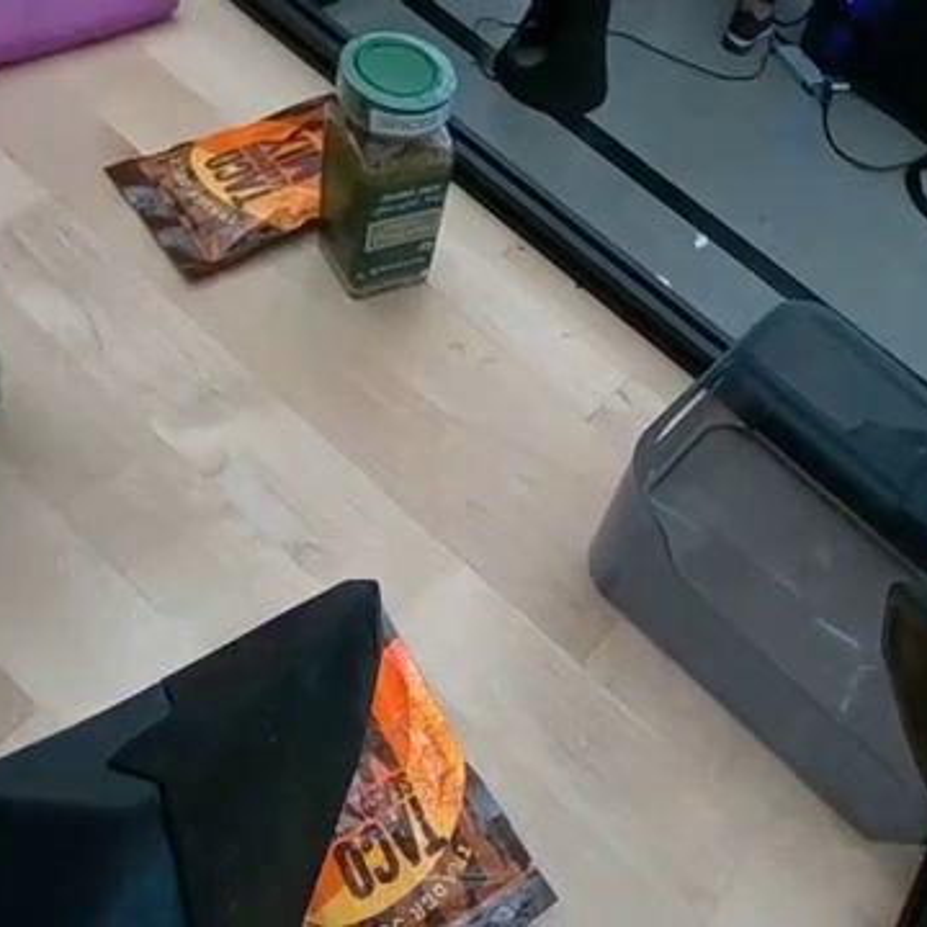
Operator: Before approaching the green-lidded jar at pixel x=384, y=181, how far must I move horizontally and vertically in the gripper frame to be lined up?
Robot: Go 3.1 in to the left and 1.8 in up.
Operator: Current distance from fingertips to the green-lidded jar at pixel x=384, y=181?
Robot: The gap is 10.7 in.
